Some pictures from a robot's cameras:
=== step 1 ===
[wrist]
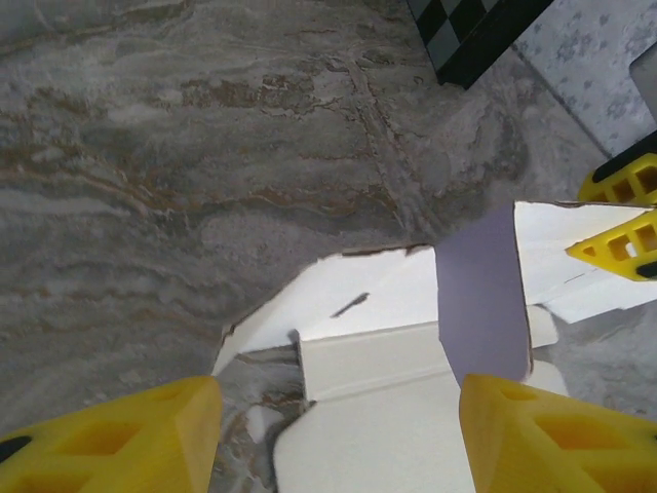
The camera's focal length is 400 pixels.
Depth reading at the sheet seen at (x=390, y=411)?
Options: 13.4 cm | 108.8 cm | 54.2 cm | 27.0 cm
27.0 cm
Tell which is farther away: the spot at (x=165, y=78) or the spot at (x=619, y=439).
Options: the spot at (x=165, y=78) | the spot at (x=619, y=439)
the spot at (x=165, y=78)
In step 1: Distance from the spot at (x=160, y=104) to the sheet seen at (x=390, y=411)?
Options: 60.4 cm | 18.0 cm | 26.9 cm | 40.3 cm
26.9 cm
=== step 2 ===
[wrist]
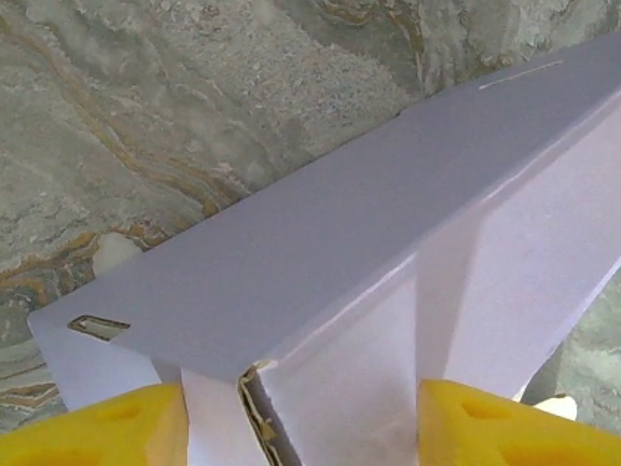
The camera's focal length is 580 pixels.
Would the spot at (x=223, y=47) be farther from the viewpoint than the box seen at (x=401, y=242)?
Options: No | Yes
Yes
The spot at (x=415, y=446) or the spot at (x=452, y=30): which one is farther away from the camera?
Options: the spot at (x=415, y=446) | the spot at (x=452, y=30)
the spot at (x=452, y=30)
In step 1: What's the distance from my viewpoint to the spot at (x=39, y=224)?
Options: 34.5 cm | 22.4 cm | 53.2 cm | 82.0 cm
22.4 cm
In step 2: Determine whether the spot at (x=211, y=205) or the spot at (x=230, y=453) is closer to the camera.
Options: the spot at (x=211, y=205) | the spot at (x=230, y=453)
the spot at (x=230, y=453)
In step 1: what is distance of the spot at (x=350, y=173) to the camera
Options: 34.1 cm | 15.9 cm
34.1 cm
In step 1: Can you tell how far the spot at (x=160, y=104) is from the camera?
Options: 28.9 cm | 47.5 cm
28.9 cm
